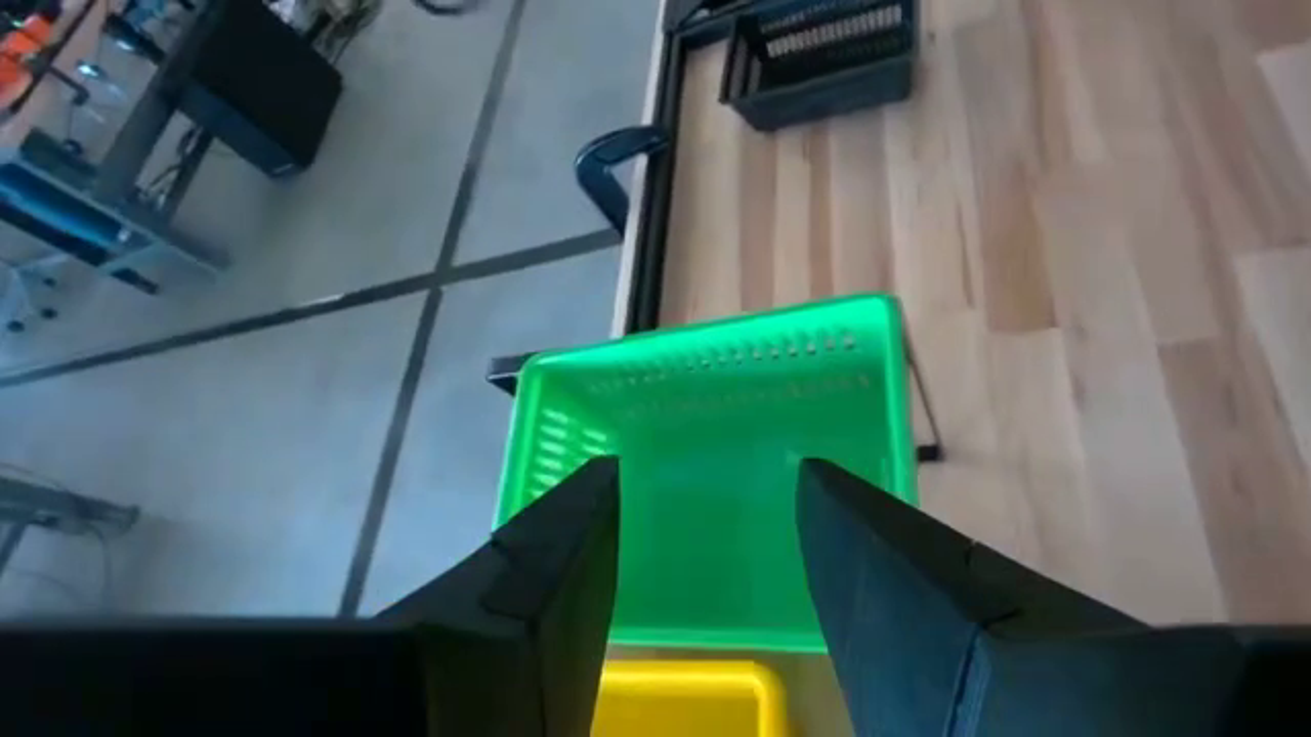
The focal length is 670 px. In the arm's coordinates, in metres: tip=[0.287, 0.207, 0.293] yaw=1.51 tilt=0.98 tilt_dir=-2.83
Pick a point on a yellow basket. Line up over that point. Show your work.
Yellow basket: at (666, 697)
Spot straight below the gripper: (963, 680)
Offset right in the picture ≈ -0.081 m
Offset up in the picture ≈ -0.017 m
Picture right, in the arm's axes = (cos(yaw), sin(yaw)) = (cos(1.51), sin(1.51)) = (0.061, 0.998)
Picture up, in the arm's axes = (-sin(yaw), cos(yaw)) = (-0.998, 0.061)
Move = offset right × picture right + offset up × picture up = -0.081 × (0.061, 0.998) + (-0.017) × (-0.998, 0.061) = (0.012, -0.082) m
Target = tip + move = (0.287, 0.207) + (0.012, -0.082) = (0.299, 0.125) m
Length of the move = √(0.012² + (-0.082)²) = 0.083 m
Lined up already (within 0.02 m)? 0.083 ≥ 0.02, so no
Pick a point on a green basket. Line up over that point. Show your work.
Green basket: at (711, 400)
Spot straight below the gripper: (963, 680)
Offset right in the picture ≈ -0.062 m
Offset up in the picture ≈ 0.100 m
Picture right, in the arm's axes = (cos(yaw), sin(yaw)) = (cos(1.51), sin(1.51)) = (0.061, 0.998)
Picture up, in the arm's axes = (-sin(yaw), cos(yaw)) = (-0.998, 0.061)
Move = offset right × picture right + offset up × picture up = -0.062 × (0.061, 0.998) + 0.100 × (-0.998, 0.061) = (-0.104, -0.056) m
Target = tip + move = (0.287, 0.207) + (-0.104, -0.056) = (0.183, 0.151) m
Length of the move = √((-0.104)² + (-0.056)²) = 0.118 m
Lined up already (within 0.02 m)? 0.118 ≥ 0.02, so no
